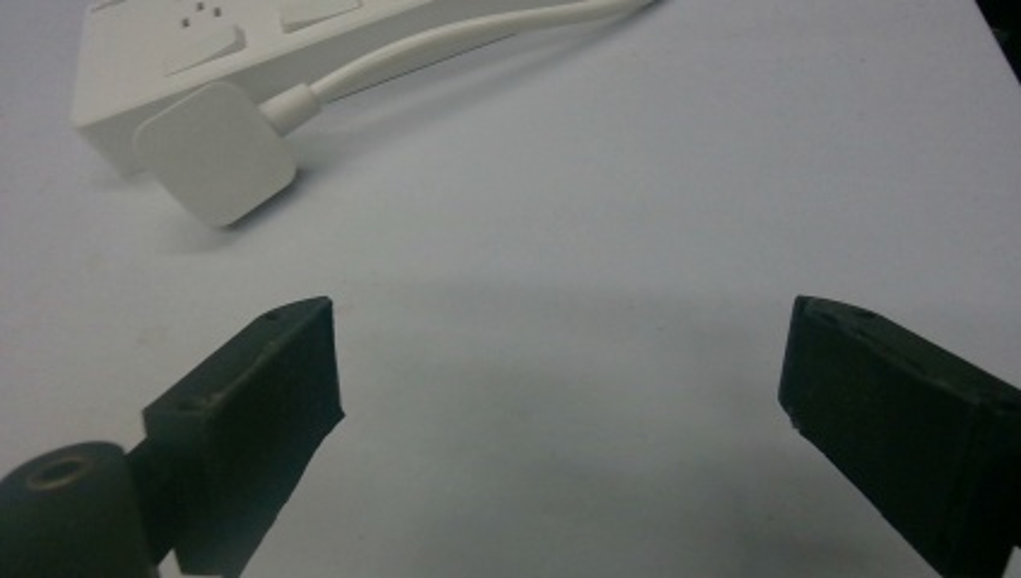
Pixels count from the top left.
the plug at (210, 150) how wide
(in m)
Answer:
0.037 m
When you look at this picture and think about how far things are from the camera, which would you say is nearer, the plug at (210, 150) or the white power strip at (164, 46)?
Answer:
the plug
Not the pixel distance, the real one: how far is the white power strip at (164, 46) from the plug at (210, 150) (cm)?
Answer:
7.2 cm
